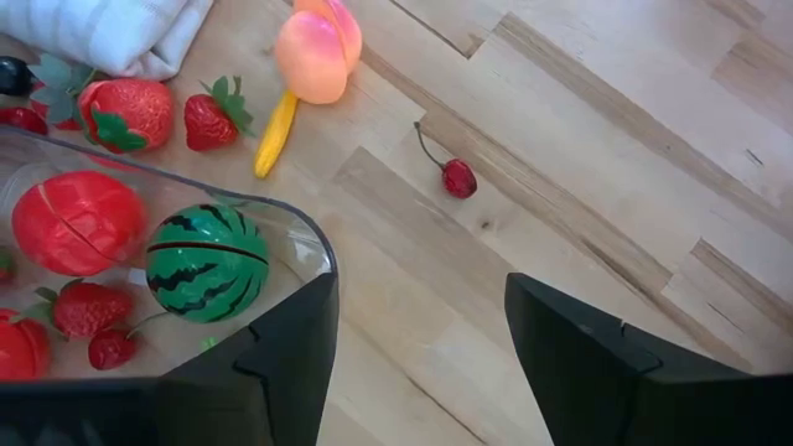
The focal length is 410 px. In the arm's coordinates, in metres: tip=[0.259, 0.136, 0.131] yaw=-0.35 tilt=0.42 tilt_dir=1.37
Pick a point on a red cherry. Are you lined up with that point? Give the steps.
Red cherry: pixel (114, 346)
Where the gripper would land: (427, 264)
Error right in the picture ≈ -0.179 m
Error up in the picture ≈ -0.047 m
Picture right, in the arm's axes = (cos(yaw), sin(yaw)) = (cos(-0.35), sin(-0.35)) = (0.939, -0.343)
Picture up, in the arm's axes = (-sin(yaw), cos(yaw)) = (0.343, 0.939)
Move = error right × picture right + error up × picture up = -0.179 × (0.939, -0.343) + (-0.047) × (0.343, 0.939) = (-0.184, 0.017) m
New position = tip + move = (0.259, 0.136) + (-0.184, 0.017) = (0.075, 0.153) m
Length of the move = √((-0.184)² + 0.017²) = 0.185 m
Lined up (within 0.02 m)? 0.185 ≥ 0.02, so no
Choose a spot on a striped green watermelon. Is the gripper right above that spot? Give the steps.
Striped green watermelon: pixel (207, 266)
Where the gripper would land: (427, 264)
Error right in the picture ≈ -0.106 m
Error up in the picture ≈ 0.001 m
Picture right, in the arm's axes = (cos(yaw), sin(yaw)) = (cos(-0.35), sin(-0.35)) = (0.939, -0.343)
Picture up, in the arm's axes = (-sin(yaw), cos(yaw)) = (0.343, 0.939)
Move = error right × picture right + error up × picture up = -0.106 × (0.939, -0.343) + 0.001 × (0.343, 0.939) = (-0.099, 0.037) m
New position = tip + move = (0.259, 0.136) + (-0.099, 0.037) = (0.160, 0.173) m
Length of the move = √((-0.099)² + 0.037²) = 0.106 m
Lined up (within 0.02 m)? 0.106 ≥ 0.02, so no
